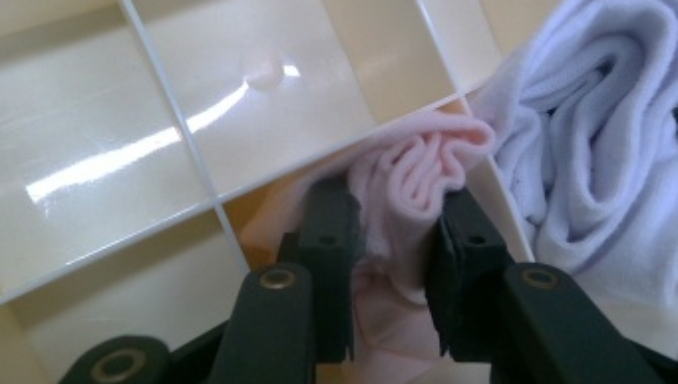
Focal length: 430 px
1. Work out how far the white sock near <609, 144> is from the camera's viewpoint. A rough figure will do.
88 mm
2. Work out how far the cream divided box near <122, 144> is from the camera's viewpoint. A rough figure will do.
118 mm
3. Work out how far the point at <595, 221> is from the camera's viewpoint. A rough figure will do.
88 mm
